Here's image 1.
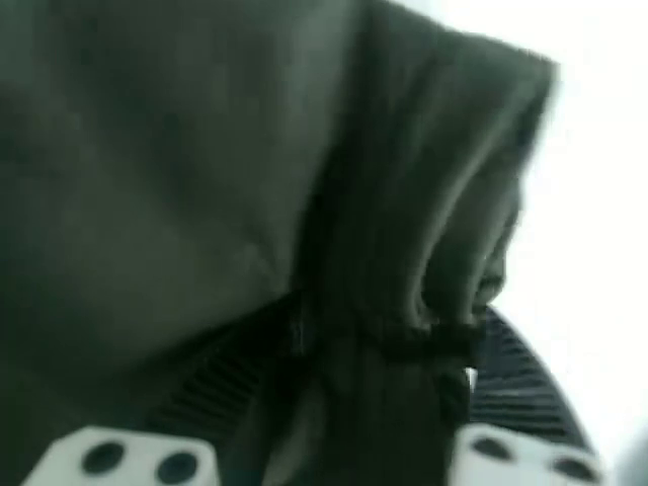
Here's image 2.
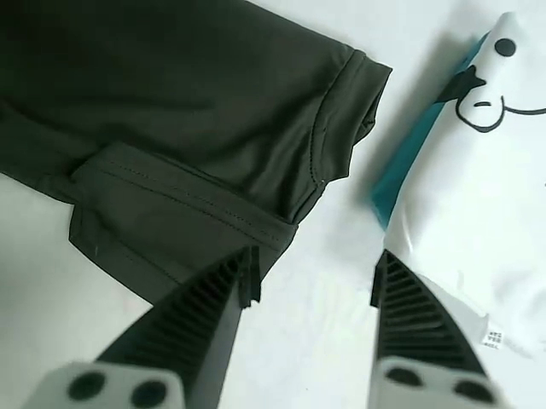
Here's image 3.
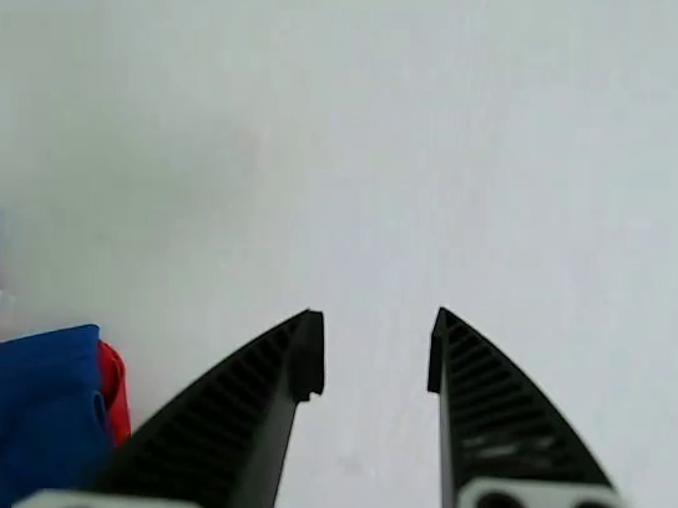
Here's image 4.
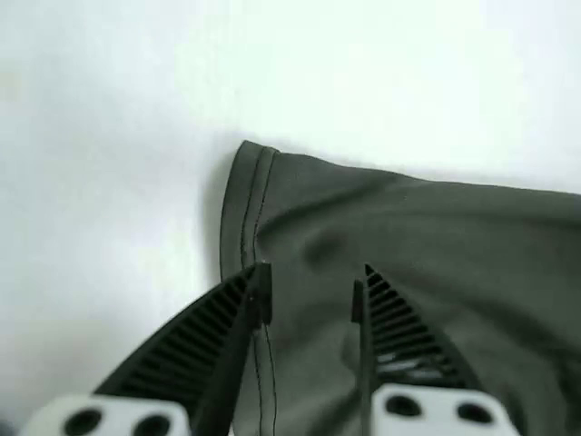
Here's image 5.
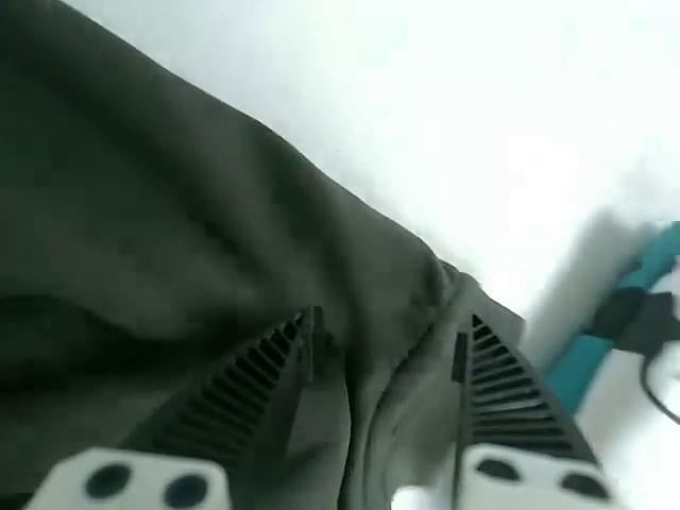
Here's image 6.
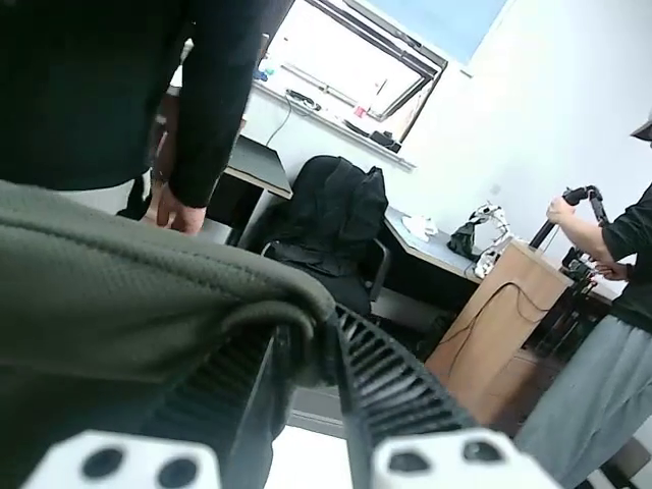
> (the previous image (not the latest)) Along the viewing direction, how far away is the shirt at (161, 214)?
14.0 cm
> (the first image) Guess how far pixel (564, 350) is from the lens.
13.1 cm
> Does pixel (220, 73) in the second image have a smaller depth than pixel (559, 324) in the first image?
No
